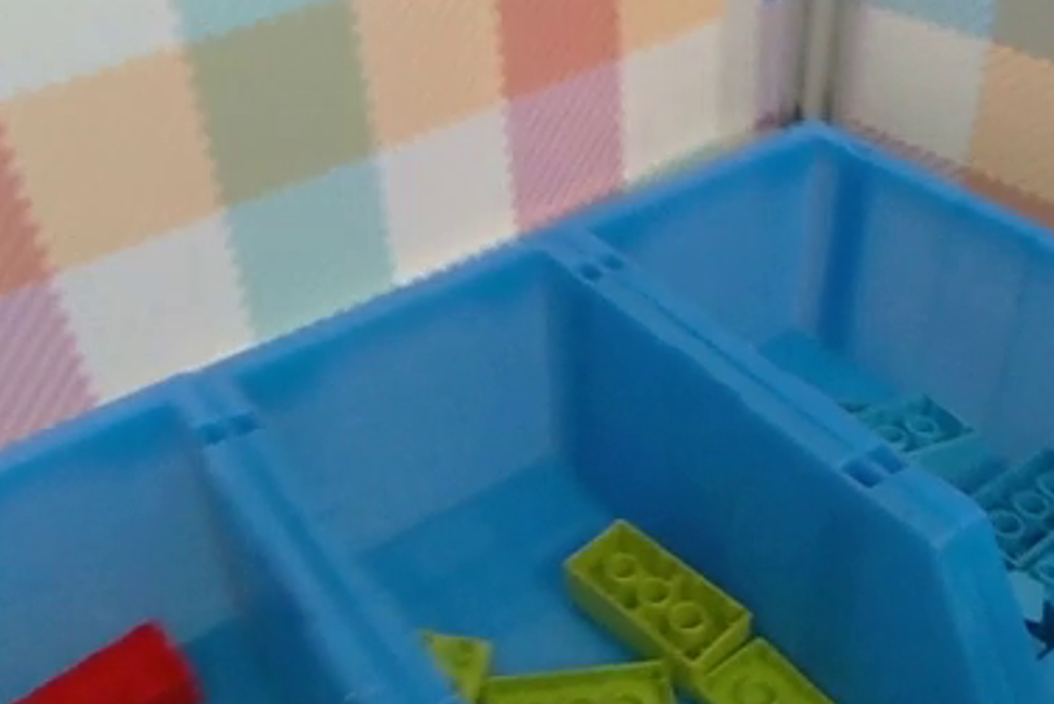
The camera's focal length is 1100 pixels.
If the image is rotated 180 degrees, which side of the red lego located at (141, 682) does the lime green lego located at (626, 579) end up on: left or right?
left

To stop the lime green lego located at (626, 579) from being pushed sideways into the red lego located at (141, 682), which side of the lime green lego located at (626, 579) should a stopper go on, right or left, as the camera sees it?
left

